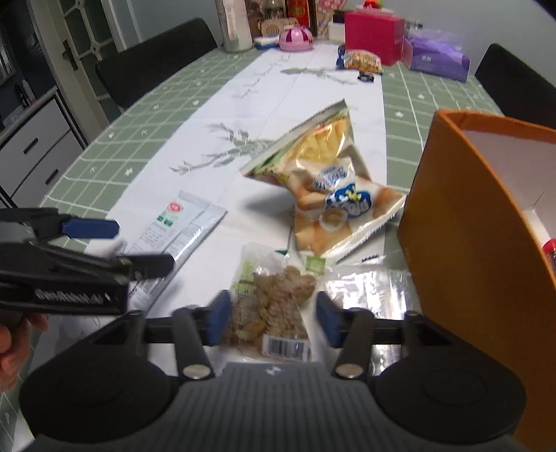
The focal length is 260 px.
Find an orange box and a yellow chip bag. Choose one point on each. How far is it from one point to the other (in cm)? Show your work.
Orange box: at (479, 212), depth ≈ 9.3 cm
Yellow chip bag: at (315, 160), depth ≈ 18.0 cm
Gap across the image ≈ 7.9 cm
Depth gap = 18.0 − 9.3 = 8.7 cm
Total distance = √(gap across the image² + depth gap²) = √(7.9² + 8.7²) = 11.8 cm
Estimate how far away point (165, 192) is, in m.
0.267
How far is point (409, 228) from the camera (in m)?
0.176
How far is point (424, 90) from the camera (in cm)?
36.6
